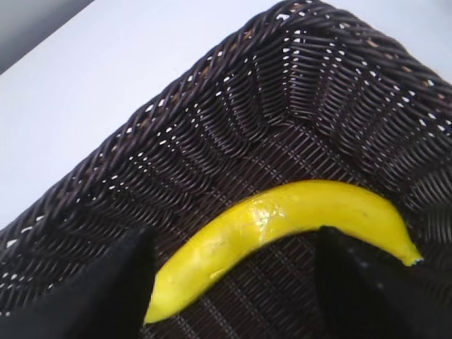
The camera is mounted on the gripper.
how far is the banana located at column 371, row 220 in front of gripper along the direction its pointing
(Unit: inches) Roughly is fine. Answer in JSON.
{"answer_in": 4}

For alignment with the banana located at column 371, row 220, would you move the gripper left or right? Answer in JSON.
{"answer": "right"}

